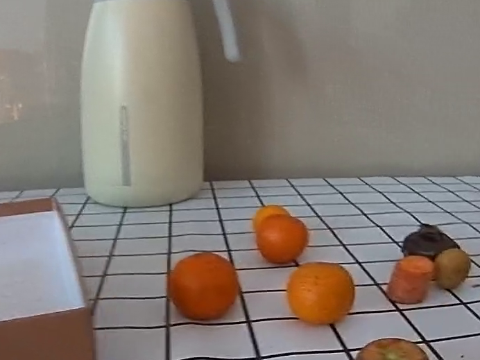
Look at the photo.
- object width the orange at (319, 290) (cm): 3.9
